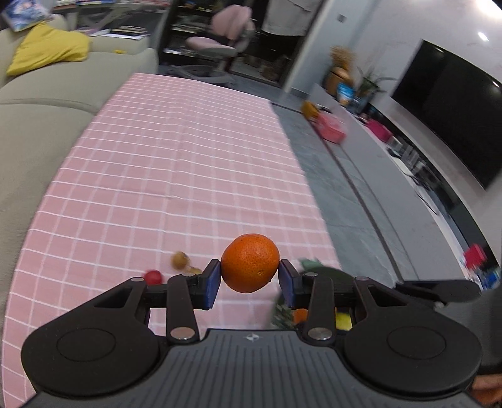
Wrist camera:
need width of the small deep-orange mandarin
(in centimetres) Answer: The breadth of the small deep-orange mandarin is about 4.1 centimeters.
Distance between the small deep-orange mandarin located at column 250, row 262 and the pink checked tablecloth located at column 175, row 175 please
(in centimetres) Answer: Taking depth into account, the small deep-orange mandarin and the pink checked tablecloth are 37.5 centimeters apart.
Of the pink checked tablecloth and the small deep-orange mandarin, which sits deeper in the scene? Answer: Of the two, the pink checked tablecloth and the small deep-orange mandarin, the farther is the pink checked tablecloth.
